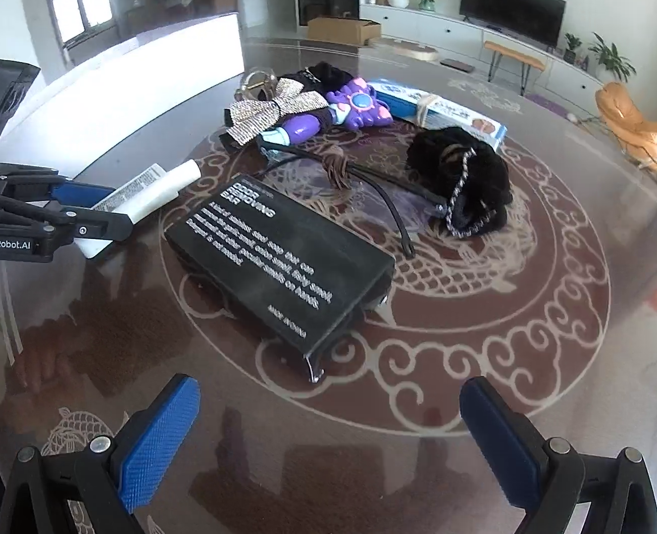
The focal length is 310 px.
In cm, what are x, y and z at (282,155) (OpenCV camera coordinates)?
(-3.6, -8.7, 23.0)

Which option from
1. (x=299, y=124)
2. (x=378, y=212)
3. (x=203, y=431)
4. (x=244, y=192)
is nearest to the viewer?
(x=203, y=431)

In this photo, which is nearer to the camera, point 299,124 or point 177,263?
point 177,263

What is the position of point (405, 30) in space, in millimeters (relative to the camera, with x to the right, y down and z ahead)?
(691, -2172, 2155)

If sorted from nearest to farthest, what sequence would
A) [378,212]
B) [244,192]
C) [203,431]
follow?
1. [203,431]
2. [244,192]
3. [378,212]

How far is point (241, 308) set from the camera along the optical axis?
127mm

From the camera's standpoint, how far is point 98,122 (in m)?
0.243

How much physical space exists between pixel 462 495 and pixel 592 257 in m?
0.205

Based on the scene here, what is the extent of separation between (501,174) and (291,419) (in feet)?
0.597

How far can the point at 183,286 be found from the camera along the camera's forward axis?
0.555 feet

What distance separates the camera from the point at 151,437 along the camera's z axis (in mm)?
68

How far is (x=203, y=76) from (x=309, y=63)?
174mm

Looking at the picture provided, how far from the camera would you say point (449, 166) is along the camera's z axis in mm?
177

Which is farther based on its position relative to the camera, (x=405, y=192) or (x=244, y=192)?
(x=405, y=192)

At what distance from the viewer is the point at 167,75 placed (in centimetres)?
28.5

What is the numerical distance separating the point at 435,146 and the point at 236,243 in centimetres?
14.8

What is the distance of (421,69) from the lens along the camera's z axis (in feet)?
1.335

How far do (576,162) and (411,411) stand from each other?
357 millimetres

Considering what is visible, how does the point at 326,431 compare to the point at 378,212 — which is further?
the point at 378,212

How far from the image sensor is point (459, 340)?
0.148m

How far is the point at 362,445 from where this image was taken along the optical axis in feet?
0.389

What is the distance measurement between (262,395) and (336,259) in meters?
0.071

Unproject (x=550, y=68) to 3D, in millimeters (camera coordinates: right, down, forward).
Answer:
(1753, -1626, 1608)
